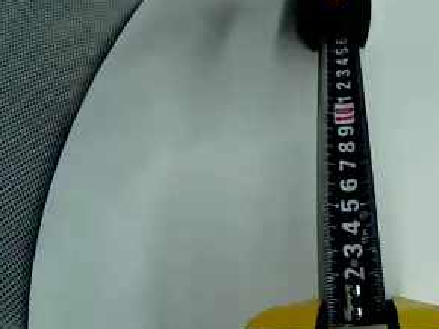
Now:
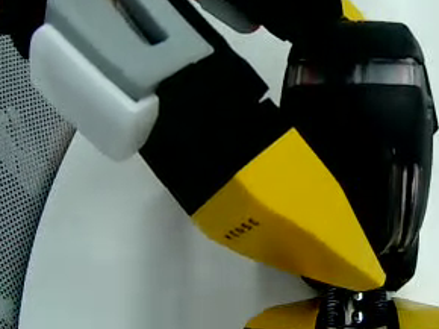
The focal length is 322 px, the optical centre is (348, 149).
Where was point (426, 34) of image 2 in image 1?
out of view
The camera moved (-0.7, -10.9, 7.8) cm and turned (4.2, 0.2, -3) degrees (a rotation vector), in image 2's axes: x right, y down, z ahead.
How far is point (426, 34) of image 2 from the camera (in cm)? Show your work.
In image 1: out of view, so can't triangulate
Depth ≈ 23.3 cm
